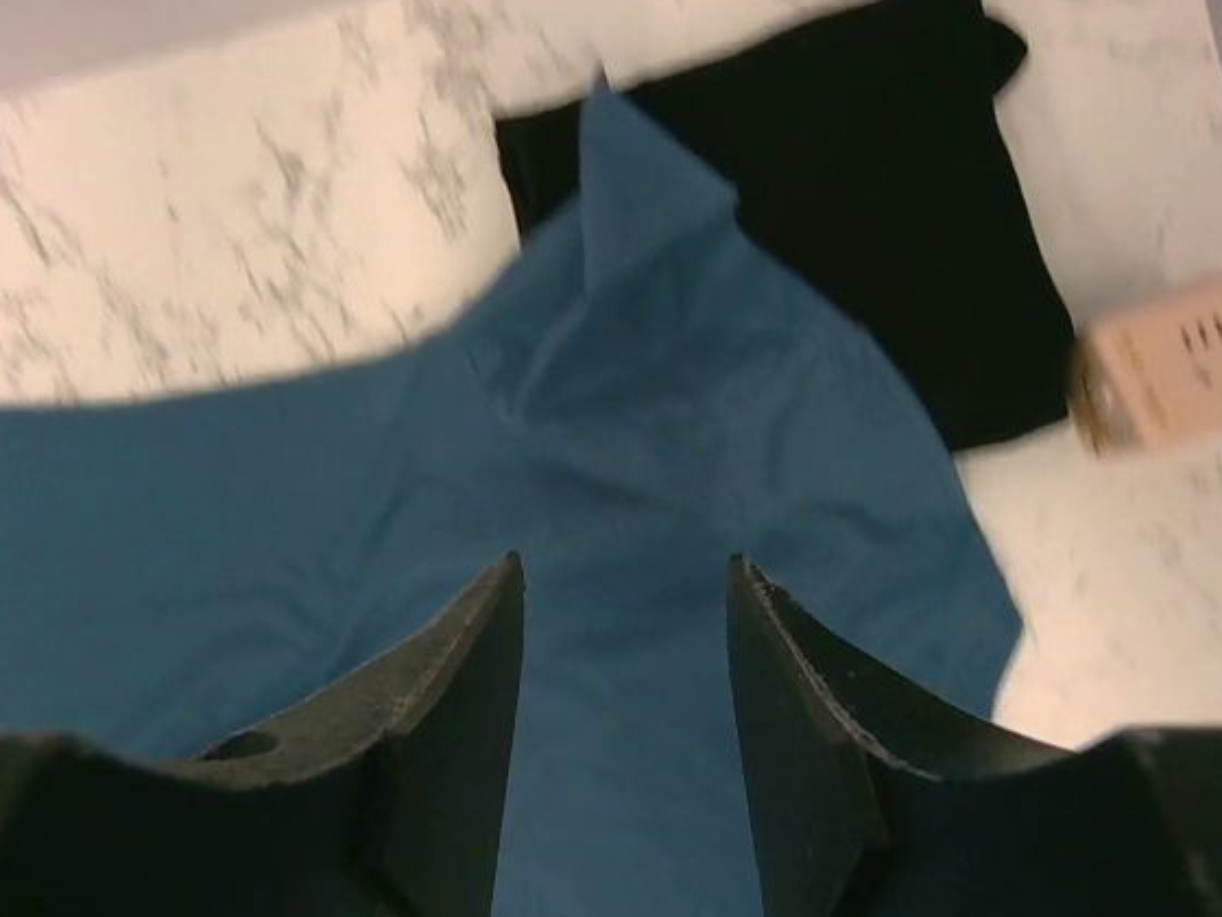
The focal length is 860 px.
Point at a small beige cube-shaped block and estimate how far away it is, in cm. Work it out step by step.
Location: (1179, 361)
Edge pixels: (1140, 301), (1194, 439)
Size in pixels = sqrt((1194 - 1140)^2 + (439 - 301)^2) = 148 px
Real size ≈ 5.7 cm
Distance from the camera = focal length * real size / size in pixels = 860 * 5.7 / 148 = 33.1 cm
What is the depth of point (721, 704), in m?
0.39
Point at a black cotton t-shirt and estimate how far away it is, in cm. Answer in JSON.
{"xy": [878, 199], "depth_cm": 36.7}
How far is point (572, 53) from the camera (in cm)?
42.6
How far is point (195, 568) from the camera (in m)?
0.43
